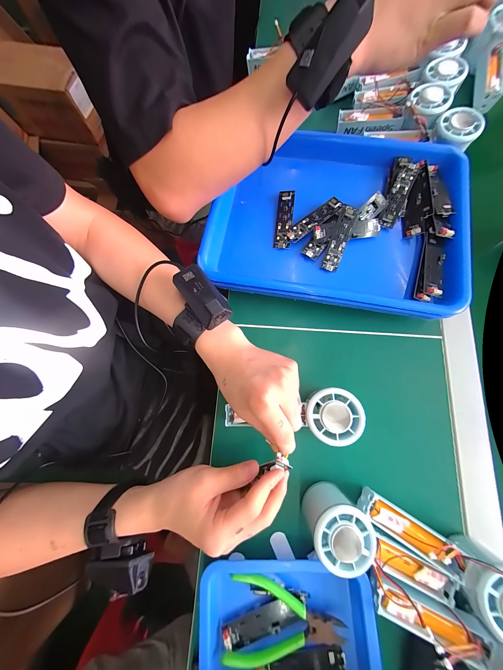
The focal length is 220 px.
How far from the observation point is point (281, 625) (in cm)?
23.2

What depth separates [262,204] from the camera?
336mm

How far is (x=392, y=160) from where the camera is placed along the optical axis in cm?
32.6

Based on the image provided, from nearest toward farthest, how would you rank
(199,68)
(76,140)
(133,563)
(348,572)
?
(348,572)
(133,563)
(199,68)
(76,140)

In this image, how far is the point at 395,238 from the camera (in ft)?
1.03

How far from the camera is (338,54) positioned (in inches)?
7.45

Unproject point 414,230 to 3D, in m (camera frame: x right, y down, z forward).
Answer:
(0.220, -0.141, 0.297)

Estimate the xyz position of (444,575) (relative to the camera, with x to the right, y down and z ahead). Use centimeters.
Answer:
(19.0, 23.7, 21.8)

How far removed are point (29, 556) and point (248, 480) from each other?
0.802 ft

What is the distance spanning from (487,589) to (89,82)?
630mm

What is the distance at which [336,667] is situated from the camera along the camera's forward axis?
225 mm

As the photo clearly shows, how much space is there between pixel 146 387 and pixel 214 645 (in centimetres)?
29.3

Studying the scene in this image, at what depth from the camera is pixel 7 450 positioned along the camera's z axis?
213 mm

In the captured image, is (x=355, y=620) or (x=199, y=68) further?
(x=199, y=68)

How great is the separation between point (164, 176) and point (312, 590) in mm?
493

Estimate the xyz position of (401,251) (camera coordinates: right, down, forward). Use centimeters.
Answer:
(21.6, -12.1, 31.8)

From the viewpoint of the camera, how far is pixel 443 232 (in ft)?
0.93

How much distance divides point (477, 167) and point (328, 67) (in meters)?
1.71

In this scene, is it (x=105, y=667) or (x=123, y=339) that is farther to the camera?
(x=105, y=667)

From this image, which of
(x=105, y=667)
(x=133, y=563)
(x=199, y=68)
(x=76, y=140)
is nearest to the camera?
(x=133, y=563)

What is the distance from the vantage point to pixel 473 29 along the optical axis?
21.0 centimetres

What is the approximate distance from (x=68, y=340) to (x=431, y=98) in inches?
23.09

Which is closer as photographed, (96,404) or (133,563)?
(133,563)
